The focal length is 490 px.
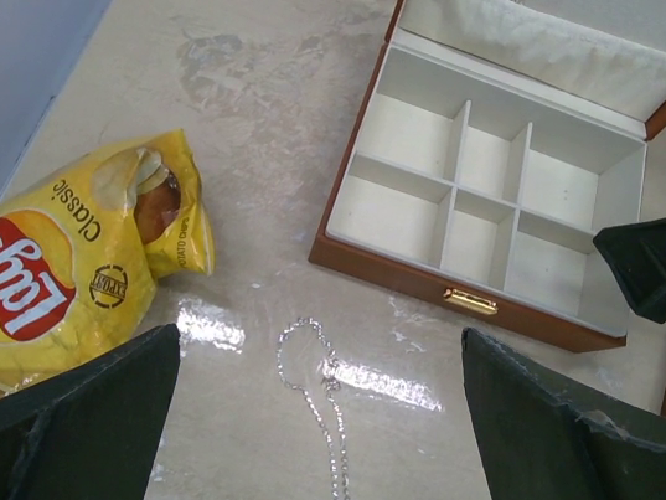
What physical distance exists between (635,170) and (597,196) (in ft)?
0.156

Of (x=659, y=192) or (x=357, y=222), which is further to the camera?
(x=659, y=192)

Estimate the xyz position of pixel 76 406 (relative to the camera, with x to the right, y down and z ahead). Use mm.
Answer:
(-48, 29, 91)

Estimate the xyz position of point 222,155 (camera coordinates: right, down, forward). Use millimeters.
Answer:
(-89, -76, 392)

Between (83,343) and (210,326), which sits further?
(210,326)

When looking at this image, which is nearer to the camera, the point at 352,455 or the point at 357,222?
the point at 352,455

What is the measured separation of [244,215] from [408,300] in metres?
0.144

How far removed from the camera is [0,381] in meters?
0.258

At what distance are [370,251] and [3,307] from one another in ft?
0.725

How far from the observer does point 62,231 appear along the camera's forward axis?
28.2 centimetres

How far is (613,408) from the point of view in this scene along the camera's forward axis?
8.3 cm

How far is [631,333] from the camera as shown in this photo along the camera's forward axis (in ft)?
1.297

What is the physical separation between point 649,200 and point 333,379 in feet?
1.108

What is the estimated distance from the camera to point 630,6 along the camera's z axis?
12.76 inches

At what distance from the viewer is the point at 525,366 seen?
0.345 ft

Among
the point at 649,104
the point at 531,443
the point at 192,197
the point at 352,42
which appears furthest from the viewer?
the point at 352,42

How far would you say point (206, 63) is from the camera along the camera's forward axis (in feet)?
1.360

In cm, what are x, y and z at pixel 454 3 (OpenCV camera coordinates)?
(8.9, -18.0, 35.1)

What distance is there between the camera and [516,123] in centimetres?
40.8

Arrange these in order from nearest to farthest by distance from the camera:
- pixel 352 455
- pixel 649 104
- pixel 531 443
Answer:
pixel 531 443, pixel 352 455, pixel 649 104

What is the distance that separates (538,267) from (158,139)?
0.307m

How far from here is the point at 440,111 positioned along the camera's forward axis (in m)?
0.426

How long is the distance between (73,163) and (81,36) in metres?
0.161
